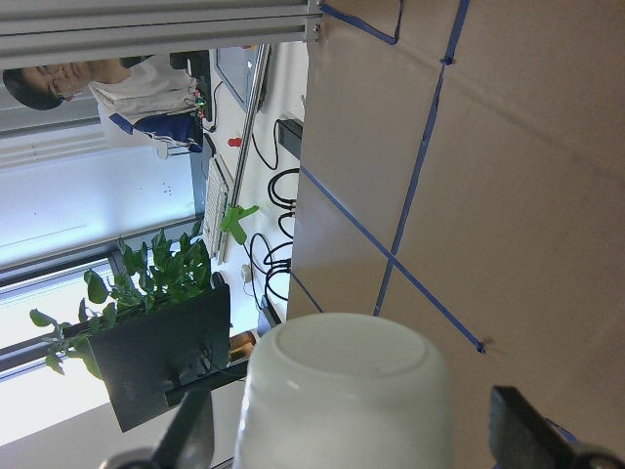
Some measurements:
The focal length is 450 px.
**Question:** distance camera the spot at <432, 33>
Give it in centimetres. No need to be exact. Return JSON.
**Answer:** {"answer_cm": 43}

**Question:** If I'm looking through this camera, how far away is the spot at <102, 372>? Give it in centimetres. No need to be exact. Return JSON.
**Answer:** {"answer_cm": 101}

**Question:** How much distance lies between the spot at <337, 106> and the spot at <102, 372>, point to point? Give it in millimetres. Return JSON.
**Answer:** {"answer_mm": 811}

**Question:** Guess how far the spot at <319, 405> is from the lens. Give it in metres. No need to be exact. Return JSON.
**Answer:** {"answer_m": 0.12}

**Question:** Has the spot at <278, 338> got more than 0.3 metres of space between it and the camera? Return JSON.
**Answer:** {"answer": false}

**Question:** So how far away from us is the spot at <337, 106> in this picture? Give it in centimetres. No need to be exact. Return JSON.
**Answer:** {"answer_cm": 60}

